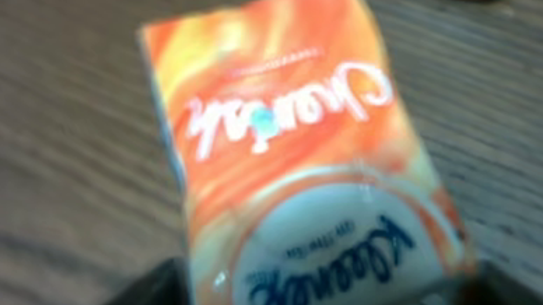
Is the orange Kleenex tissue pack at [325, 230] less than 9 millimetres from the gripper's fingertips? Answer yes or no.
no
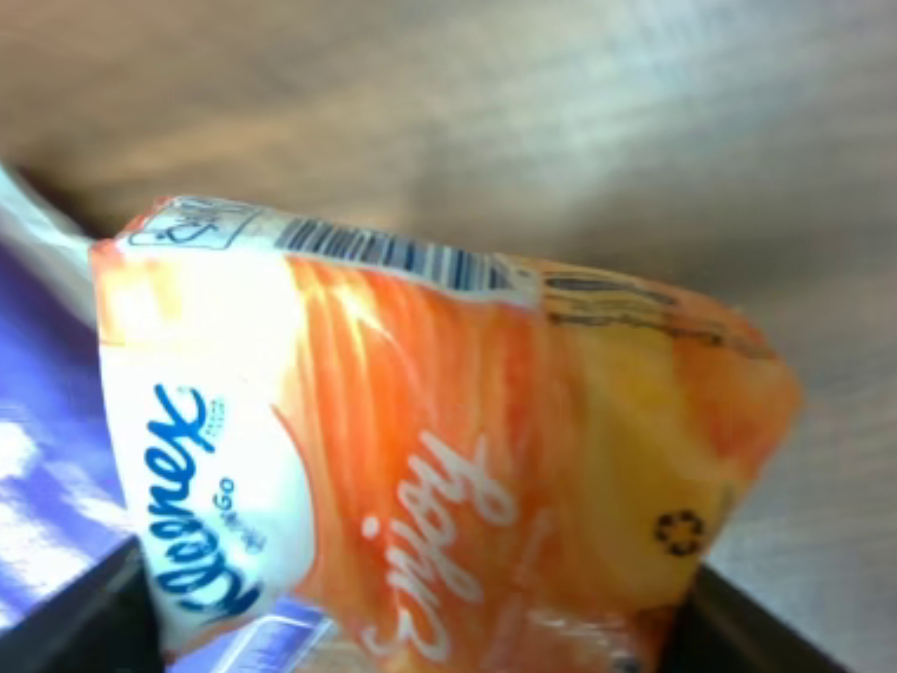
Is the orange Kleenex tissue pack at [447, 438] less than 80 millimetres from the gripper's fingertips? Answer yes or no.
yes
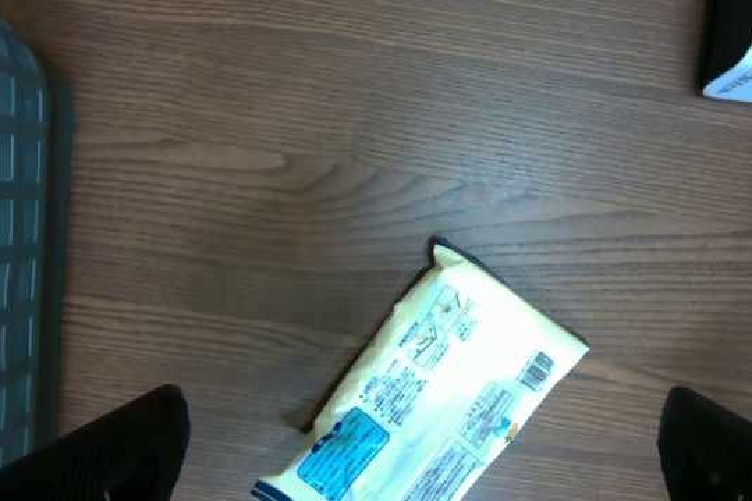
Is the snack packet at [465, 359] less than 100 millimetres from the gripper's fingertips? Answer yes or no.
no
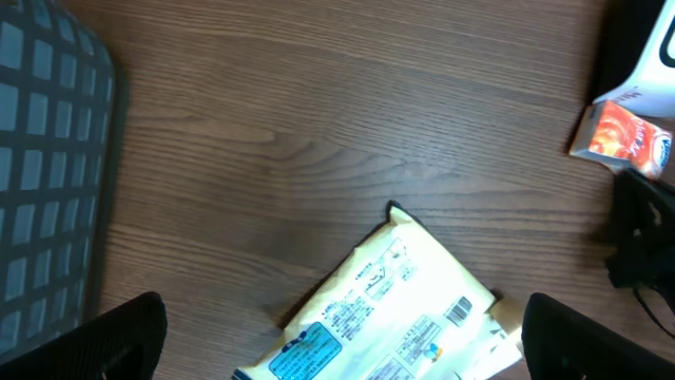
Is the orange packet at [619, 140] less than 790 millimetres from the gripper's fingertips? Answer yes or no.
yes
